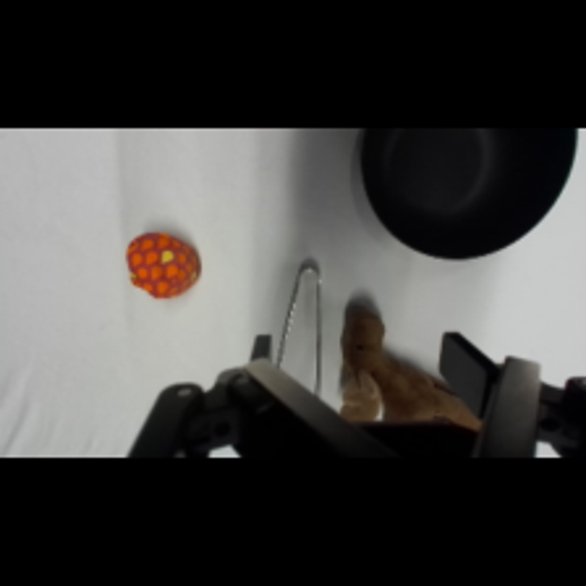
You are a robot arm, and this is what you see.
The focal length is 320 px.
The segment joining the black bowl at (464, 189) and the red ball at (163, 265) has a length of 31.2 centimetres.
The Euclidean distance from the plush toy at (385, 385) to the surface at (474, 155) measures 24.9 centimetres.
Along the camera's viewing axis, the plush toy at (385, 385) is 32.9 centimetres out.
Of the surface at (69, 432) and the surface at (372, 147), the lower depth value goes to the surface at (372, 147).
